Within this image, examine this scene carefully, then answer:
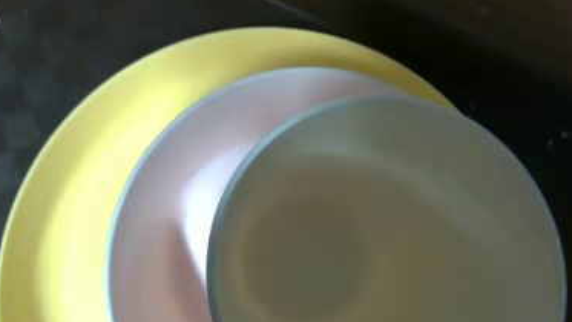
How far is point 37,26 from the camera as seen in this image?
18.4cm

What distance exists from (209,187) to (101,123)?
0.051 meters

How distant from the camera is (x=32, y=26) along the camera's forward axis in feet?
0.603

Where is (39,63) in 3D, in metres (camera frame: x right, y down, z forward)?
(-0.093, -0.037, 0.182)

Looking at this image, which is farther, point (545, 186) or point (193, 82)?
point (545, 186)

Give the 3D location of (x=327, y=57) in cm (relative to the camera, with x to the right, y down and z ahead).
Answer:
(1.4, -3.7, 18.4)

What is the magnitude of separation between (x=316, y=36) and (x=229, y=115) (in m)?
0.057

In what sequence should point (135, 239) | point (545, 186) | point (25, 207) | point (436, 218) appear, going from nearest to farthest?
point (436, 218), point (135, 239), point (25, 207), point (545, 186)

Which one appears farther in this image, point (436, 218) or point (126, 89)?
point (126, 89)

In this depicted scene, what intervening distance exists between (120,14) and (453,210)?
145 mm

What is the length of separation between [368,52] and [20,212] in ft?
0.437

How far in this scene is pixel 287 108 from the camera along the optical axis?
149 millimetres

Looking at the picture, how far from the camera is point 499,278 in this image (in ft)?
0.345

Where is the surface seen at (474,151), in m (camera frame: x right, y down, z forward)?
(0.038, -0.002, 0.105)

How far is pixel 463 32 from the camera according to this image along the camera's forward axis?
0.714 ft

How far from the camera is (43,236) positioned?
16.2 cm

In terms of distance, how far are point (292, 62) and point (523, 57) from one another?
0.106m

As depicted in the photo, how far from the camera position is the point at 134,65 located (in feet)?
0.561

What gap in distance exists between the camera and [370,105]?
10.2 centimetres

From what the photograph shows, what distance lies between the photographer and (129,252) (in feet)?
0.437

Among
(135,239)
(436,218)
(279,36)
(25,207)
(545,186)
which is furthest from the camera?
(545,186)

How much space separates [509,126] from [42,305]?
0.194 meters

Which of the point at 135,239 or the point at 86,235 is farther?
the point at 86,235
